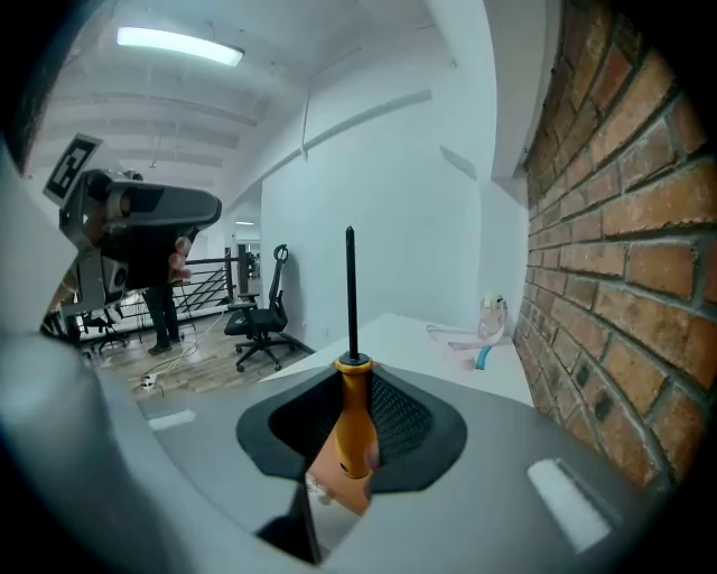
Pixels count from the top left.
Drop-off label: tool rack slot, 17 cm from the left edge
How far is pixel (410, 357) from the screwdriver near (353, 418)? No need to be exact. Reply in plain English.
roughly 0.4m
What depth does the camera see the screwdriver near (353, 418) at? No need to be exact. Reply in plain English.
It's roughly 0.1m from the lens.
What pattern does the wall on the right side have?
Rows of bricks with mortar lines
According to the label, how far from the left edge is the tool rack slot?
The label puts the slot 17 cm from the left edge.
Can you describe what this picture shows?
A gripper holds a screwdriver upright in a bright room with a white table, a brick wall and an office chair, while another device is held up on the left.
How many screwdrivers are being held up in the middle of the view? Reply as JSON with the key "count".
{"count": 1}
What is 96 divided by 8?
It is 12
